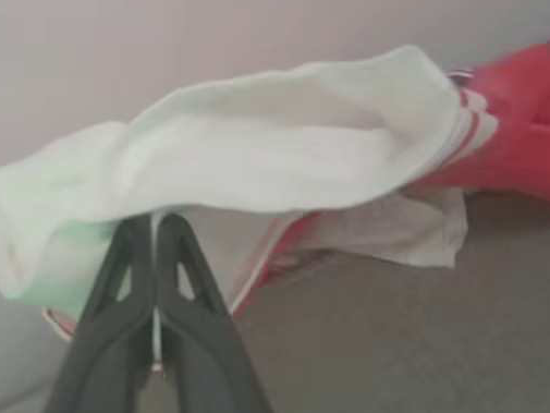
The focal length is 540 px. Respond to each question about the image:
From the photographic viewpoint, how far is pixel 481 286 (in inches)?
8.67

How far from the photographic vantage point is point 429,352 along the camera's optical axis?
20.1 centimetres

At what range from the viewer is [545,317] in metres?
0.203

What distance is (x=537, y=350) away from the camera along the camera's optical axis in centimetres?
19.5

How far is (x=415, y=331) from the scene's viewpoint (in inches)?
8.21

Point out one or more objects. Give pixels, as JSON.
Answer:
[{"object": "garment", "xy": [252, 146]}]

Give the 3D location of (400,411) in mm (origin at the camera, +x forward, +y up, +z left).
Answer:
(188, -64, -38)

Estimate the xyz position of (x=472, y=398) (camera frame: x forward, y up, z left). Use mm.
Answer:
(188, -59, -60)

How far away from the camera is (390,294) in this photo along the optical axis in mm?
227

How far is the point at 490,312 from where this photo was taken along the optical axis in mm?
208

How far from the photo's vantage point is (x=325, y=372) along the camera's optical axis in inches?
8.05
